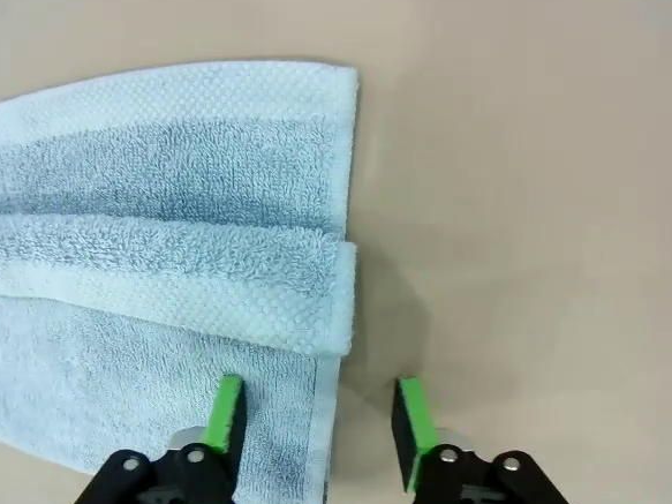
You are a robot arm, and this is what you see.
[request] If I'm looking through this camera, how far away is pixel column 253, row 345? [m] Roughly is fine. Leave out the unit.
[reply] 0.14
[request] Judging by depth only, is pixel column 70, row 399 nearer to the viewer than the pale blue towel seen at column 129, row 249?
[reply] no
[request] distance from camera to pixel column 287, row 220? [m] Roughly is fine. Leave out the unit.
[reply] 0.13
